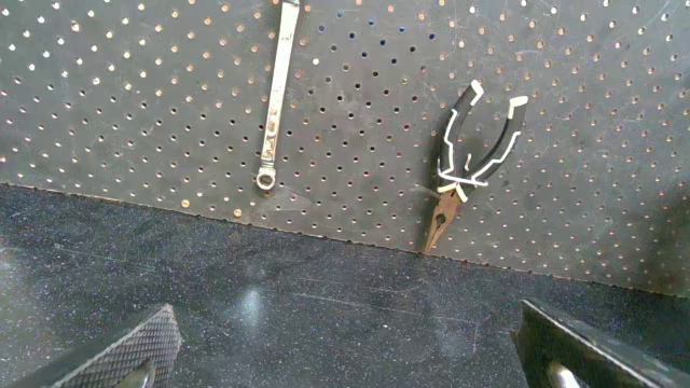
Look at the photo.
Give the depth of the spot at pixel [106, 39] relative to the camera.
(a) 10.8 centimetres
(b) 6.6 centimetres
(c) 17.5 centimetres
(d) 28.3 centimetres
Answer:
d
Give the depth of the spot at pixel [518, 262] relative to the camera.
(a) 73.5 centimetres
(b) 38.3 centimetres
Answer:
b
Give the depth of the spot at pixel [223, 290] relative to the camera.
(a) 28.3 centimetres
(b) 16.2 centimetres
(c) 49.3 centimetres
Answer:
a
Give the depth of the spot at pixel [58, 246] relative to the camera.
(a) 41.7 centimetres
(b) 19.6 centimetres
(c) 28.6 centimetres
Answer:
c
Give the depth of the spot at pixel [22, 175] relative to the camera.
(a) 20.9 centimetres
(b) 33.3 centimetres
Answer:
b
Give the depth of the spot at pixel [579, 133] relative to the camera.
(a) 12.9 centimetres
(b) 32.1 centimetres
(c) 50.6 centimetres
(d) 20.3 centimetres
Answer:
b
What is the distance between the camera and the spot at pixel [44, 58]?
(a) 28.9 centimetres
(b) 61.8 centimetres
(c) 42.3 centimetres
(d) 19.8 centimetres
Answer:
a
